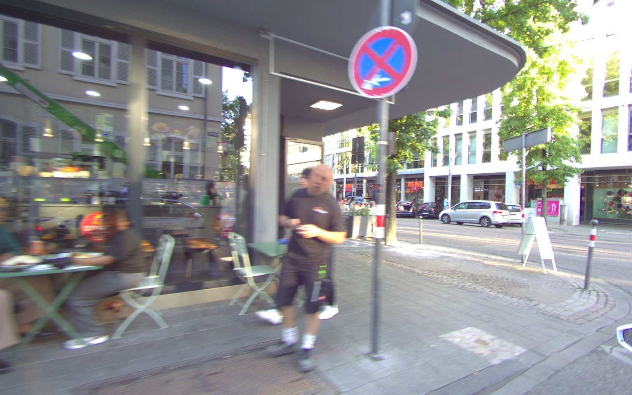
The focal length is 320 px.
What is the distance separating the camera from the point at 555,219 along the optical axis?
74.1 feet

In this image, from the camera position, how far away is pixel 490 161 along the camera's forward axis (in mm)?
27093

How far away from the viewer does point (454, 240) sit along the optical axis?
12631 mm

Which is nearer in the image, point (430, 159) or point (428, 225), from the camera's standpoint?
point (428, 225)

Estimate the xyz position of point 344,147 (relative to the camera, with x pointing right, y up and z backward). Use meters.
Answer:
(3.60, 6.87, -43.94)

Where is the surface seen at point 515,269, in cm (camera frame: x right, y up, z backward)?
(439, -149, -720)

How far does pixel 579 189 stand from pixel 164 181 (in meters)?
29.1

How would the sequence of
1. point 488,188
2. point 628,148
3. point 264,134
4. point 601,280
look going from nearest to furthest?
point 264,134 < point 601,280 < point 628,148 < point 488,188

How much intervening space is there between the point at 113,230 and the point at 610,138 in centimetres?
2800

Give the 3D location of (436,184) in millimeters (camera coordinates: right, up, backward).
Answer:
(13058, 1633, -35814)

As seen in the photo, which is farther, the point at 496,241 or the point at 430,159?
the point at 430,159

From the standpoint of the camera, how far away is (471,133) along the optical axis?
2884cm

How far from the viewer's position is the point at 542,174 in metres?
19.8

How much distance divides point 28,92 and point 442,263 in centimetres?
1306

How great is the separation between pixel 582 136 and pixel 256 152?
2610cm

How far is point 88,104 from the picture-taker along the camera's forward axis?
12.8m

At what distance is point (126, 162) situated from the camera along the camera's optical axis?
11.7 ft

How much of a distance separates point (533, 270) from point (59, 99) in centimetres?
1636

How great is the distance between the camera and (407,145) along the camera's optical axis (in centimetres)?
1186

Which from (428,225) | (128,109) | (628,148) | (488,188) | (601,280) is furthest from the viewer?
(488,188)

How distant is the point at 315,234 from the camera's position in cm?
267

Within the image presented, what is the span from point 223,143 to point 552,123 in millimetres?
18676
